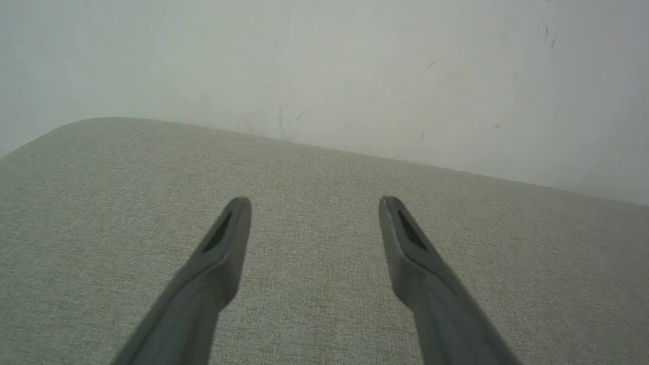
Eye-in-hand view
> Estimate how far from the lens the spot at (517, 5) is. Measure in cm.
about 47.5 centimetres
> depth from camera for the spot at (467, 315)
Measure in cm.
about 6.5 centimetres
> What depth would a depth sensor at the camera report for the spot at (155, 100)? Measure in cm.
about 59.9 centimetres
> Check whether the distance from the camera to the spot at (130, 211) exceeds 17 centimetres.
yes
